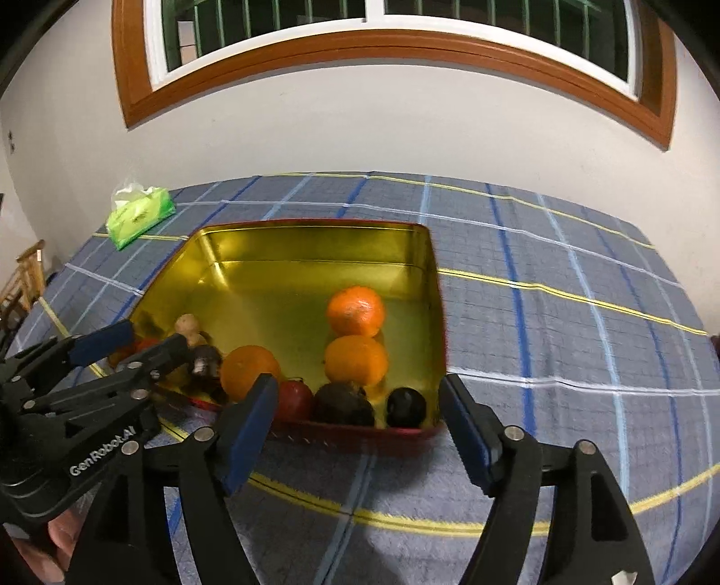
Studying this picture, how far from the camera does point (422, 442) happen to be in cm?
12.3

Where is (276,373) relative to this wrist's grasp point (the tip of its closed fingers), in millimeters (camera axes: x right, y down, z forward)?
(-54, 7, 40)

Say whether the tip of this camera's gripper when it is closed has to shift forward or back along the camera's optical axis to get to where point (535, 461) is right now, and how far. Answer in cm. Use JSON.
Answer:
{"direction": "back", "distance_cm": 7.2}

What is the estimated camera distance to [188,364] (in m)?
0.17

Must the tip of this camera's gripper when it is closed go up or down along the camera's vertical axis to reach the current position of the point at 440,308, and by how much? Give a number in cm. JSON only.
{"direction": "up", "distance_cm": 3.5}

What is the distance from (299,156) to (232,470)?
642 mm

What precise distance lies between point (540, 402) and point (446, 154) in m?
0.52

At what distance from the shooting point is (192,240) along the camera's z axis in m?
0.24

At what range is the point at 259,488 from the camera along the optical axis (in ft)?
0.44

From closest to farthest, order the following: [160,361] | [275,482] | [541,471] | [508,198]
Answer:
[541,471] → [160,361] → [275,482] → [508,198]

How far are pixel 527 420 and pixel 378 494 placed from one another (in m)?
0.11

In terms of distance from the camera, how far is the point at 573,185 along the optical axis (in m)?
0.46

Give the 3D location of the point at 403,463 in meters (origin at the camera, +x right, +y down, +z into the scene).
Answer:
(0.027, 0.094, 0.145)

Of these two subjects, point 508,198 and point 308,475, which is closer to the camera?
point 308,475

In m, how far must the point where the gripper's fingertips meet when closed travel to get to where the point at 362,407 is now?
0.02

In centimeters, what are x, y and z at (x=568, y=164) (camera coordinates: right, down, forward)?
(46.9, -31.7, 42.5)

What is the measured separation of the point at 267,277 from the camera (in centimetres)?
26.2

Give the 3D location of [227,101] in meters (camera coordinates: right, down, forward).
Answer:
(-0.313, -0.487, 0.471)

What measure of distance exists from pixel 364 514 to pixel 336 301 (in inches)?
5.52

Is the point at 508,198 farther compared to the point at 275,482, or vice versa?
the point at 508,198

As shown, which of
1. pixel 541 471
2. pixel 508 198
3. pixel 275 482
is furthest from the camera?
pixel 508 198

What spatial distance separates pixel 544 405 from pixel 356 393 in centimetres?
13.8

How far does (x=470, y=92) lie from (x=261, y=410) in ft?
1.98

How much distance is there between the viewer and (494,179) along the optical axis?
510 mm

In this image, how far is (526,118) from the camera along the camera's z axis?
39.1 cm

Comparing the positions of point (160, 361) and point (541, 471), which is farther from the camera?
point (160, 361)

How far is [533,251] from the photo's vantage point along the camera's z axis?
0.28m
